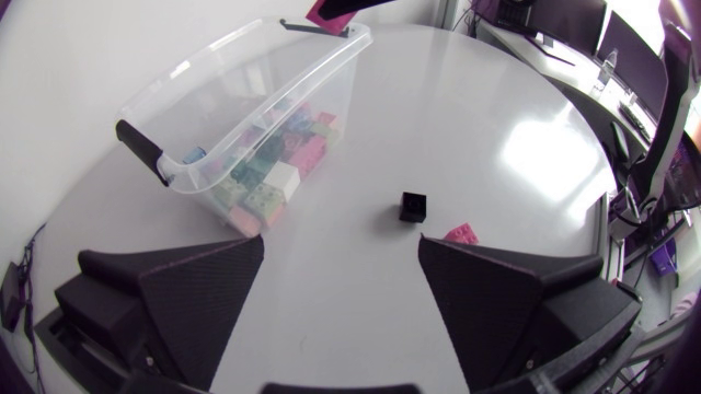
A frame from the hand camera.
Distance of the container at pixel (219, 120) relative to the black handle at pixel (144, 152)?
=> 7.8 in.
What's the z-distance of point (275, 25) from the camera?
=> 12.8 in.
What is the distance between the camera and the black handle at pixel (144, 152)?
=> 5.6 in.
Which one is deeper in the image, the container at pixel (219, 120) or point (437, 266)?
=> The container at pixel (219, 120).
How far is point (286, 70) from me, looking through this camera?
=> 15.0 in.
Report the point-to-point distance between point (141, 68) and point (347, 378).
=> 25.6 in.
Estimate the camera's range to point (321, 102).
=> 10.4 in.
